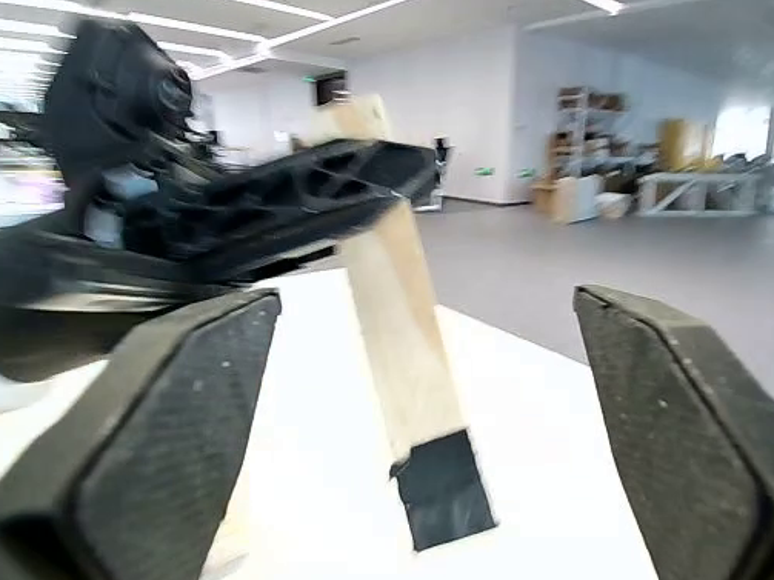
Could you estimate how far the black end cap is from the camera?
a. 7 centimetres
b. 15 centimetres
b. 15 centimetres

